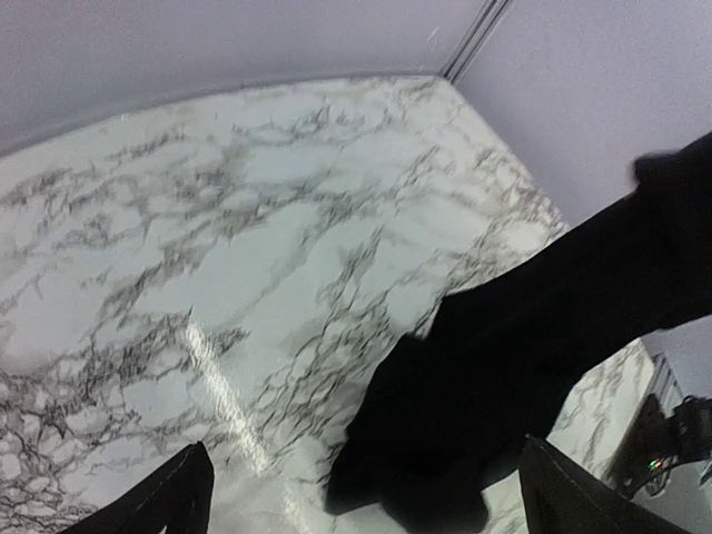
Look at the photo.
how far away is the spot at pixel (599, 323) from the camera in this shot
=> approximately 178mm
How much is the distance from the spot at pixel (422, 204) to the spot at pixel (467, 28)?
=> approximately 445mm
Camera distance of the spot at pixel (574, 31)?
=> approximately 492mm
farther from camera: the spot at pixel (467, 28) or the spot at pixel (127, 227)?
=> the spot at pixel (467, 28)
